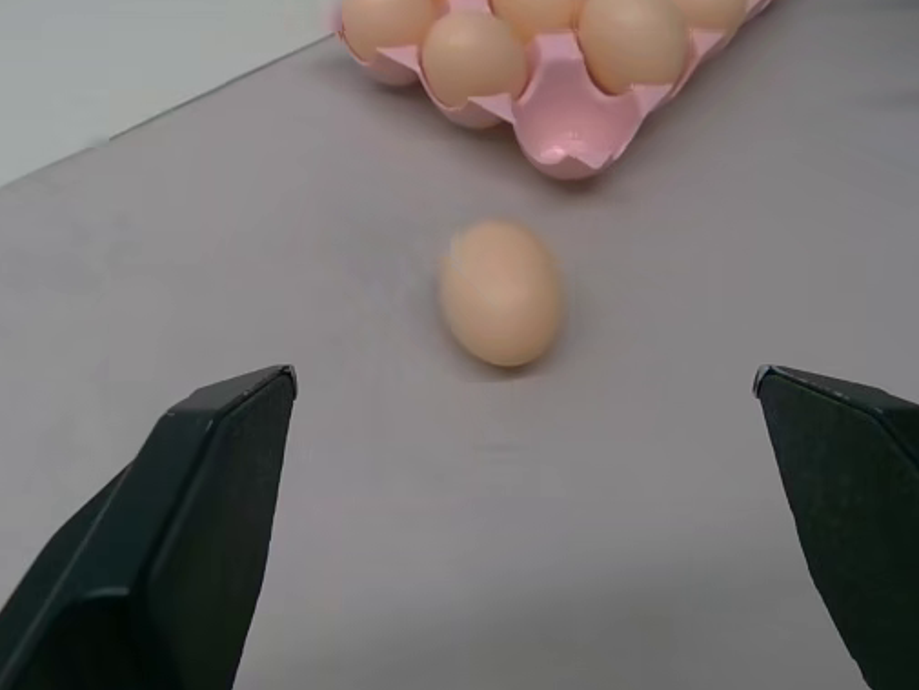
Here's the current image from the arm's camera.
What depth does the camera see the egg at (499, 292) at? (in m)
roughly 0.210m
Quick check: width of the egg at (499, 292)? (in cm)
roughly 3.8cm
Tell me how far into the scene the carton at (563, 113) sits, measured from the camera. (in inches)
roughly 11.3in
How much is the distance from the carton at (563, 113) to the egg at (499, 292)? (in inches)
roughly 4.5in
